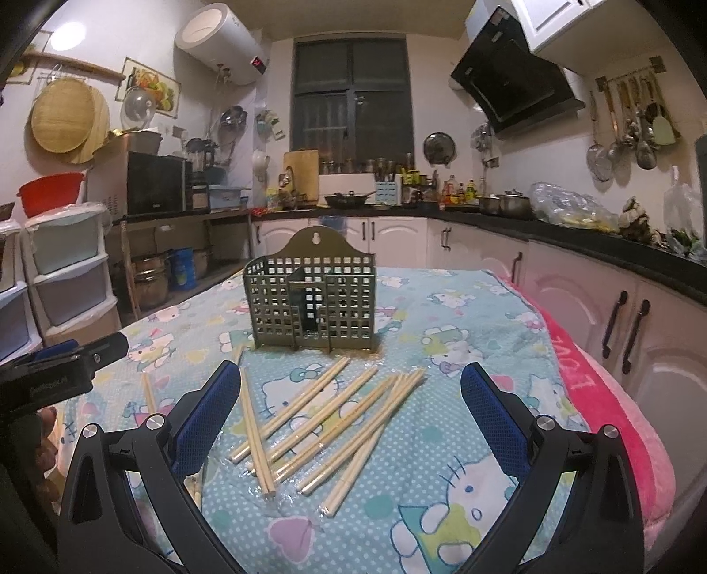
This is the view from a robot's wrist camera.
Between pixel (412, 205) and pixel (574, 352), the more distant from the lens is pixel (412, 205).
In this image, the depth of pixel (305, 172) is roughly 2.2 meters.
The camera sees pixel (347, 118) at a depth of 2.2 meters.
Comparing pixel (330, 66) with pixel (288, 477), the object at greater depth is pixel (330, 66).
The distance from the camera to pixel (285, 165) is 2.2 meters.
